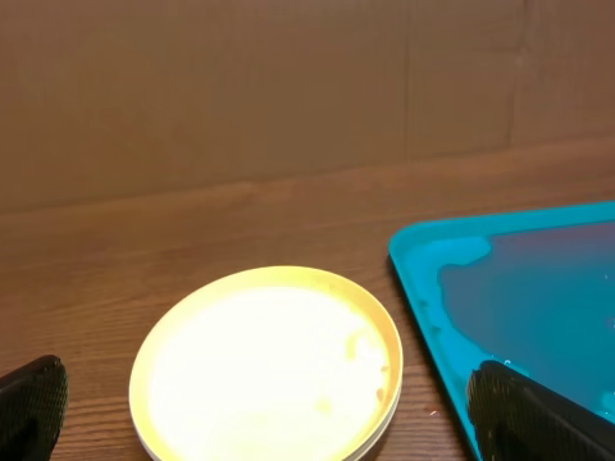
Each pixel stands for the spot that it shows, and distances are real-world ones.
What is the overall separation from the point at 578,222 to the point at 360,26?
333 mm

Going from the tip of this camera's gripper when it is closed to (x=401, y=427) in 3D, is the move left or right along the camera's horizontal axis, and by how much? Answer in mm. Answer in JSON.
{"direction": "right", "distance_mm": 66}

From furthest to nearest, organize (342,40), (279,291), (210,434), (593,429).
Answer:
1. (342,40)
2. (279,291)
3. (210,434)
4. (593,429)

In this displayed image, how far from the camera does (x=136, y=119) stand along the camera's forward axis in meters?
0.56

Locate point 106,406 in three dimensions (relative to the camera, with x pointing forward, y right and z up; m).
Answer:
(0.285, -0.144, -0.127)

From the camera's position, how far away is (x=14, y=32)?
500 mm

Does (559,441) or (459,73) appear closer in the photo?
(559,441)

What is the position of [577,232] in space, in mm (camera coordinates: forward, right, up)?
(413, 252, -2)

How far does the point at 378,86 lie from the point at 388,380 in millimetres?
418

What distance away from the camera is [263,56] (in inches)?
21.18

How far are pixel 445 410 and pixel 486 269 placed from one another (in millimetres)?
154

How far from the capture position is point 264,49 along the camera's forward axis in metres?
0.53

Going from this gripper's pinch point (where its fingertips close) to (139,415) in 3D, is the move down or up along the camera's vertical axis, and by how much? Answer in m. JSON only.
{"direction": "down", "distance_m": 0.082}

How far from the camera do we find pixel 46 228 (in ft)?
1.79

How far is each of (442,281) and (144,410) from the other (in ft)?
0.84

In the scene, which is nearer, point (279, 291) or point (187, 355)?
point (187, 355)

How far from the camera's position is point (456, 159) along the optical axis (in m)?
0.59

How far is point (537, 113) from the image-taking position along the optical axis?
0.60 meters

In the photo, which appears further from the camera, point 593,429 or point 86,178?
point 86,178

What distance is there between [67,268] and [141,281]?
11.0cm

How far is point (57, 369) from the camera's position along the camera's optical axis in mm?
86

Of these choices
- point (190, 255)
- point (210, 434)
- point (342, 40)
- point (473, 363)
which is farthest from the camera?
point (342, 40)

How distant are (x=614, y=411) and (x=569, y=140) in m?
0.46

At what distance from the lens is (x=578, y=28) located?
0.55 meters

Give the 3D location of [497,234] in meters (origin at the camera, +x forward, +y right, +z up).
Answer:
(0.421, 0.183, -0.004)

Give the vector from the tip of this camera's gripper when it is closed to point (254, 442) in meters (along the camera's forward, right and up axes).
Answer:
(0.155, -0.023, -0.095)

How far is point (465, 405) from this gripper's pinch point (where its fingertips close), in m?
0.21
